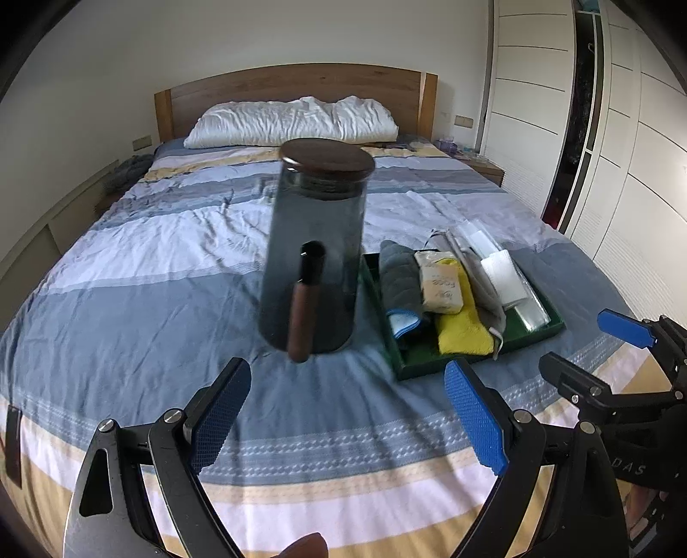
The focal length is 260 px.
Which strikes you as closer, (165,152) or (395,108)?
(165,152)

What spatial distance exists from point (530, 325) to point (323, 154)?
1.233 feet

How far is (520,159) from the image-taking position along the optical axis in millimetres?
1318

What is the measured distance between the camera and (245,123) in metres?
1.00

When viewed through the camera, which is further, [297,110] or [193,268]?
[297,110]

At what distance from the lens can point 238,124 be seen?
1.00 meters

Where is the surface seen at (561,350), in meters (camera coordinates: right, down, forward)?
(0.348, 0.096, 0.312)

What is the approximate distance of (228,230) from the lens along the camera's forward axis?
0.54 metres

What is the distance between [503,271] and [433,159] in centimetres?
89.6

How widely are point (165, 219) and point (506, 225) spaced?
36.69 inches

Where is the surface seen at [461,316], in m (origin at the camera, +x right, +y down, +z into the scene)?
(0.149, 0.034, 0.314)

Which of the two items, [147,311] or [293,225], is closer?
[293,225]

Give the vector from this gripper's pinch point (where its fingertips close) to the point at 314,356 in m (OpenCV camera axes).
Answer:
(-0.036, 0.046, 0.186)

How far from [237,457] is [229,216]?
54.7cm

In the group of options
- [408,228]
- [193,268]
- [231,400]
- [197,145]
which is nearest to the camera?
[231,400]

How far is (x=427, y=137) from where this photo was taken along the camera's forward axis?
1.54 metres

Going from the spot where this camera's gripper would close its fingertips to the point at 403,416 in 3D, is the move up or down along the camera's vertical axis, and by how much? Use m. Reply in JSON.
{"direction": "down", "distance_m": 0.100}

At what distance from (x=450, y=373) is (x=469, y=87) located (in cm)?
215.2

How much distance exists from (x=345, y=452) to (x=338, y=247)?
0.20 m

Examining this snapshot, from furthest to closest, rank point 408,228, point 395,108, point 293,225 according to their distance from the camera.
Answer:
1. point 395,108
2. point 408,228
3. point 293,225

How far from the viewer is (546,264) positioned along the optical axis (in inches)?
18.93

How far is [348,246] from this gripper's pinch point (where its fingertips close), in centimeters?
13.5

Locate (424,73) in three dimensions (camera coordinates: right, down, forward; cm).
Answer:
(51.8, -138.6, 122.5)

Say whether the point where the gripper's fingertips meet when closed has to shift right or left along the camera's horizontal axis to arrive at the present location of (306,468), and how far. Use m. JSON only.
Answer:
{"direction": "left", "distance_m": 0.035}

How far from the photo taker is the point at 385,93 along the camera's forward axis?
4.303ft

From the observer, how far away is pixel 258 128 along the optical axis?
1.02 m

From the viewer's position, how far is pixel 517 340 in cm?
30.3
